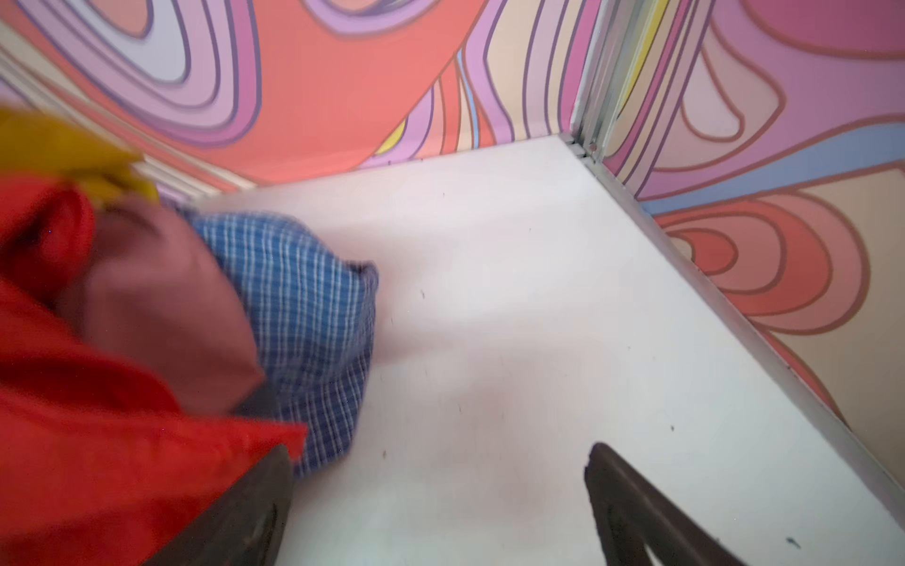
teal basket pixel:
No teal basket in this image.
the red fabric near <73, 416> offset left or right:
Left: 82 millimetres.
